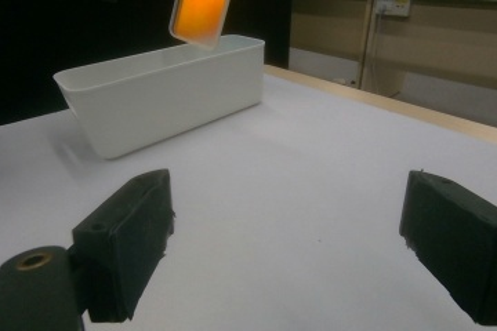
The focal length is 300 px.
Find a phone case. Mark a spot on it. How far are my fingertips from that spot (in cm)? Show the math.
Where the fingertips would meet: pixel (282, 182), depth ≈ 11.2 cm
Phone case: pixel (200, 19), depth ≈ 39.9 cm
Forward = object depth - fingertip depth = 39.9 - 11.2 = 28.7 cm
Right of the fingertips ≈ -8.6 cm
Down from the fingertips ≈ -20.1 cm
Straight-line distance = √(forward² + right² + down²) = √(28.7² + (-8.6)² + (-20.1)²) = 36.1 cm
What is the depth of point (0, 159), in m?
0.392
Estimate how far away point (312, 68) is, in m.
2.016
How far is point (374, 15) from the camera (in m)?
1.575
